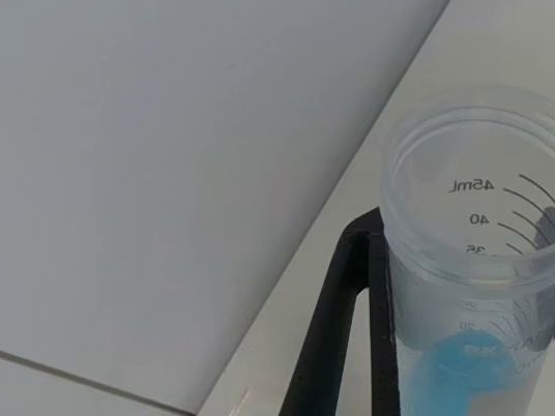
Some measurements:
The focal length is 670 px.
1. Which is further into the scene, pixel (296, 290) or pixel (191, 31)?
pixel (296, 290)
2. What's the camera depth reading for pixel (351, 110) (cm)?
49.3
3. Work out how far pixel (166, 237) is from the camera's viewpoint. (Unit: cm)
43.0
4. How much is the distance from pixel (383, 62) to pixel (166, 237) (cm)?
20.5
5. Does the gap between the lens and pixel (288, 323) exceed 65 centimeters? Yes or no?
no
